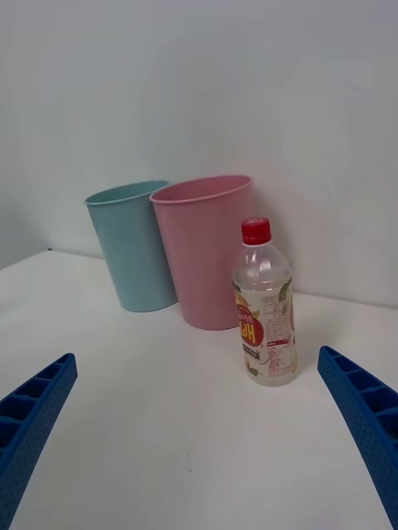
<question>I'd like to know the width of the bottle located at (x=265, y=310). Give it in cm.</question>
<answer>Approximately 6.4 cm.</answer>
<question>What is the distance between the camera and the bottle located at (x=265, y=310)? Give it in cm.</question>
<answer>Approximately 36.0 cm.</answer>
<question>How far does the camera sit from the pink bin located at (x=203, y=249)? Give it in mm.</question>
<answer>Approximately 474 mm.</answer>
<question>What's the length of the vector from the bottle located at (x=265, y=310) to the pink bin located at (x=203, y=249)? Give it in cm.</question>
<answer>Approximately 15.1 cm.</answer>
